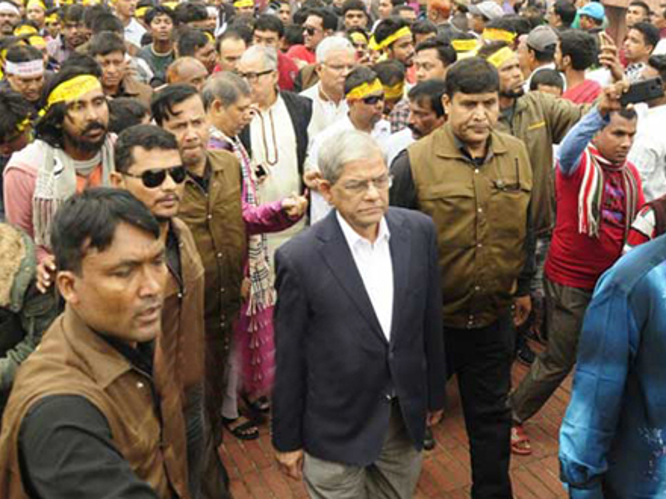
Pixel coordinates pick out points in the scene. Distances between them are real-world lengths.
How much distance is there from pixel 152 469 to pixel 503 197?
2.13m

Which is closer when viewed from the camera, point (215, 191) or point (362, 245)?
point (362, 245)

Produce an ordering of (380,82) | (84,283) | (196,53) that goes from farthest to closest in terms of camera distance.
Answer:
(196,53) → (380,82) → (84,283)

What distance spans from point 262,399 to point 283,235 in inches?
41.4

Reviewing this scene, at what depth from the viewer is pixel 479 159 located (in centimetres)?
366

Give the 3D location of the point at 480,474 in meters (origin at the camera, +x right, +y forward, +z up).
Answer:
(0.72, 3.75, -1.10)

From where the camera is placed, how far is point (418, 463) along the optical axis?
3237 mm

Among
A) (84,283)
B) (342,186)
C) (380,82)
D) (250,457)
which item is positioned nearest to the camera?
(84,283)

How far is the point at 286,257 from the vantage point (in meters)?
2.89

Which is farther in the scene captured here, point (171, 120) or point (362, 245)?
point (171, 120)

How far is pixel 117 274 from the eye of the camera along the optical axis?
2.06m

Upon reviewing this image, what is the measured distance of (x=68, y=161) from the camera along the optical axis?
3831mm

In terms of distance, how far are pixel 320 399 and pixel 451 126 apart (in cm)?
151

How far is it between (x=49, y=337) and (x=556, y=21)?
31.8ft

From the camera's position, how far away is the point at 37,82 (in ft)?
18.2

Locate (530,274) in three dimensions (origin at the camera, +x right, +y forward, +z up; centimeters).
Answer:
(105, 406, -13)

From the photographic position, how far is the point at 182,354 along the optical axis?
318 centimetres

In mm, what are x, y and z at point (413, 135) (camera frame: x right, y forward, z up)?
(520, 4946, 733)

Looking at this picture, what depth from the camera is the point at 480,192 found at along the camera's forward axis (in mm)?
3609

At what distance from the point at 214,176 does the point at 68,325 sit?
1961 millimetres

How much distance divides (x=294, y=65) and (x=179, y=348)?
5518 millimetres

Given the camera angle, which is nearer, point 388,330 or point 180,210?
point 388,330

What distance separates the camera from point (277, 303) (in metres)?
2.94
